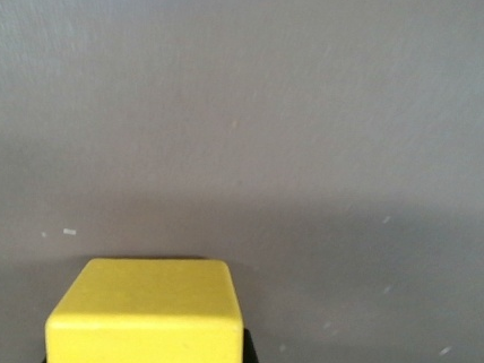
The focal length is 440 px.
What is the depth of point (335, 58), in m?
0.152
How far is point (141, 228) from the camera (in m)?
0.160
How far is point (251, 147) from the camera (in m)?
0.156
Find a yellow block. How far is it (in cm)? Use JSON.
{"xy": [144, 334], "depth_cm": 10.8}
